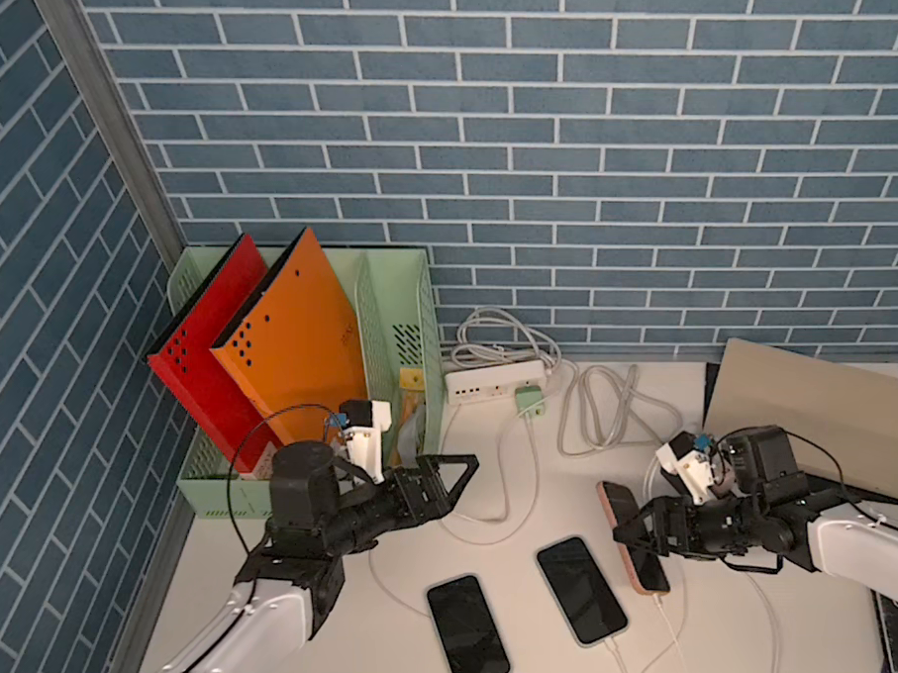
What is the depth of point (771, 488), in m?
0.75
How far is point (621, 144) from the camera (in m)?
0.97
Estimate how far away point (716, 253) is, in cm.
110.5
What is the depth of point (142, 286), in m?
1.02
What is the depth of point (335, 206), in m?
1.05
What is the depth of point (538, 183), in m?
1.02
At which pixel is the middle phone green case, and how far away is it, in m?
(566, 564), 0.998 m
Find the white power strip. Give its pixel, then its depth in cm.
(490, 389), 114.8 cm
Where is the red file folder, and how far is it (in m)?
(185, 354), 0.844 m
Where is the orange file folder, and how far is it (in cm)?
(292, 359), 98.9 cm
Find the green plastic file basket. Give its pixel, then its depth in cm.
(390, 295), 104.0 cm
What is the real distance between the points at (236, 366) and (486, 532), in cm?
39.6
